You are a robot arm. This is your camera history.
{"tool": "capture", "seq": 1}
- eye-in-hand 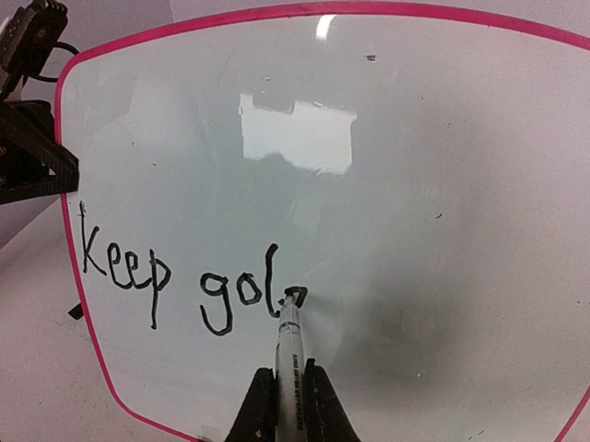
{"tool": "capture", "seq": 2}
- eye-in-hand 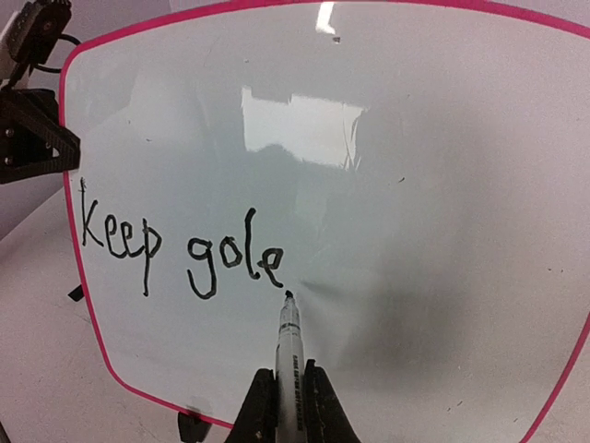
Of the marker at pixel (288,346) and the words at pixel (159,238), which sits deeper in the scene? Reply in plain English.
Of the marker at pixel (288,346) and the words at pixel (159,238), the one sitting further away is the words.
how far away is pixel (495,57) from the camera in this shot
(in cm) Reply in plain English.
The range from the camera to pixel (495,57) is 10.5 centimetres.
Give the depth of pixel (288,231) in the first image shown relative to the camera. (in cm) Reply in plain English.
Pixel (288,231) in the first image shown appears at a camera distance of 13.7 centimetres.
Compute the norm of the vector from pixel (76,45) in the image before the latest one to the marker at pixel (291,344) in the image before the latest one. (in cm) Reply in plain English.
In the real scene, pixel (76,45) in the image before the latest one and the marker at pixel (291,344) in the image before the latest one are separated by 72.3 centimetres, point to point.
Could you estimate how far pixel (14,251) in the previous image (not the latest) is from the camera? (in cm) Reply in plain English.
Pixel (14,251) in the previous image (not the latest) appears at a camera distance of 43.5 centimetres.
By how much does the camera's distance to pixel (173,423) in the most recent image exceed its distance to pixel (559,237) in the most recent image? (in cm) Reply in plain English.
The additional distance from the camera to pixel (173,423) in the most recent image, beyond pixel (559,237) in the most recent image, is 11.6 centimetres.
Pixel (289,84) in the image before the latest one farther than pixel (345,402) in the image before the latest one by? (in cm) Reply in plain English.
The extra depth of pixel (289,84) in the image before the latest one over pixel (345,402) in the image before the latest one is 4.8 centimetres.
